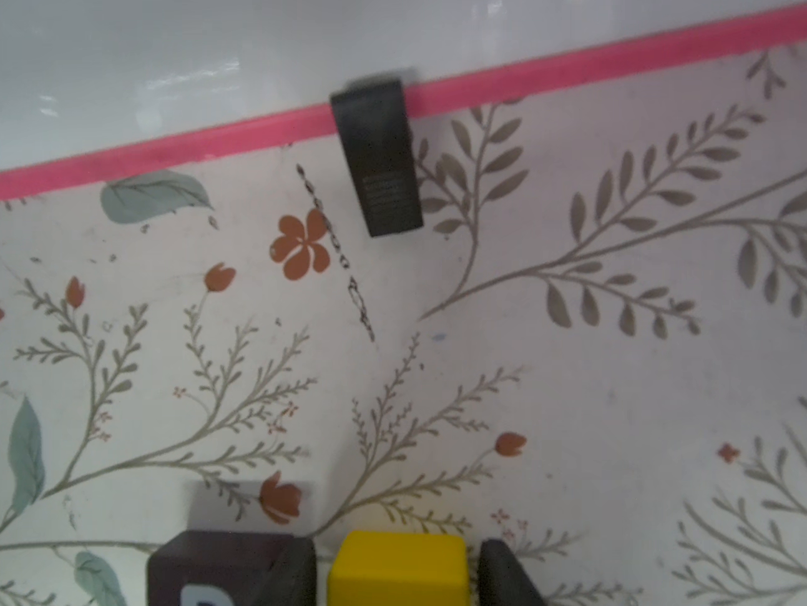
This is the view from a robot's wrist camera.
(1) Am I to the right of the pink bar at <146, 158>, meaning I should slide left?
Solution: Yes
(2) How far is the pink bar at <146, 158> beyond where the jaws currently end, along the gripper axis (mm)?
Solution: Approx. 31 mm
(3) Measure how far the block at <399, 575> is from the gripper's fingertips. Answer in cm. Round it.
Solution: Approx. 1 cm
